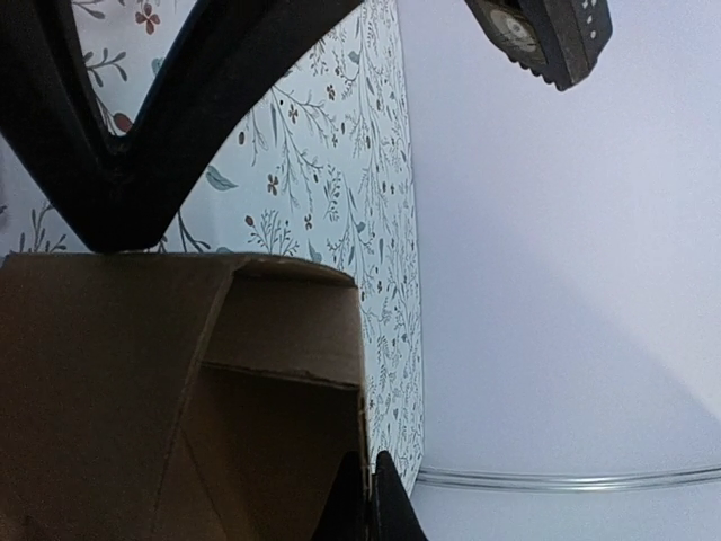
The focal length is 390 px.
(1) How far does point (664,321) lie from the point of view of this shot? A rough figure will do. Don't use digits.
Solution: Fifty-six centimetres
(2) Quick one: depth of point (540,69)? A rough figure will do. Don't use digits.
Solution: Nine centimetres
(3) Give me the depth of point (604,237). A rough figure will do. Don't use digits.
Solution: Fifty-seven centimetres
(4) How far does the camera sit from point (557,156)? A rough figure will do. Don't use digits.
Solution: Fifty-six centimetres
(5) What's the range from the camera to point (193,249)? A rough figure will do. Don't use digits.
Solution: Eighteen centimetres
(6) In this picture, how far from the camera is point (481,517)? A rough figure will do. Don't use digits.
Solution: Sixty-seven centimetres
